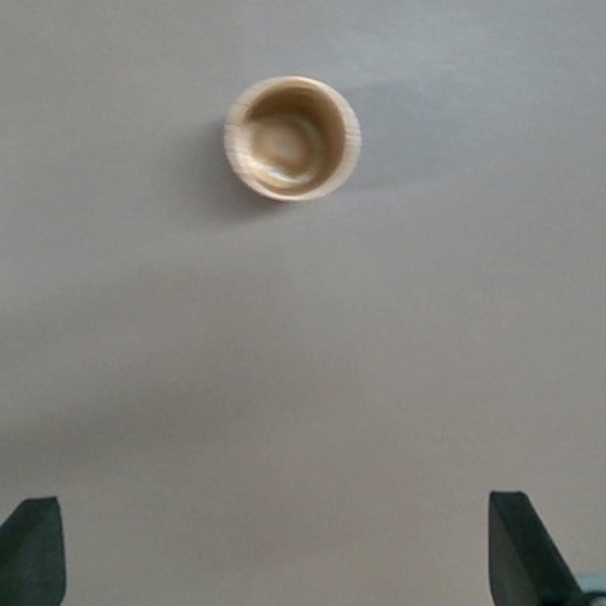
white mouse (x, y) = no white mouse in view
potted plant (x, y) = not in this picture
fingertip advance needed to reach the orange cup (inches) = 16.5
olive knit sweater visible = N
